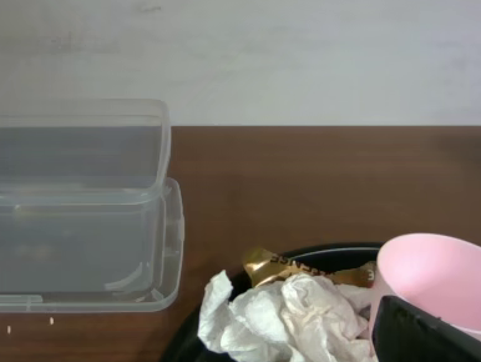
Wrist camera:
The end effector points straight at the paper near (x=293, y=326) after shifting 70 mm right and 123 mm down.
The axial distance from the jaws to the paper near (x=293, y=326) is 116 mm.
